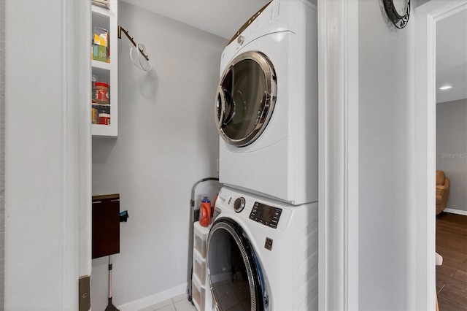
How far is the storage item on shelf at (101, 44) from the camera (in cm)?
125.8
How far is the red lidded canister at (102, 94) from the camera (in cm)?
127.2
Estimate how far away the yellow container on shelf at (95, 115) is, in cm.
125.5
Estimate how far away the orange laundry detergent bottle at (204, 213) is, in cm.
158.4
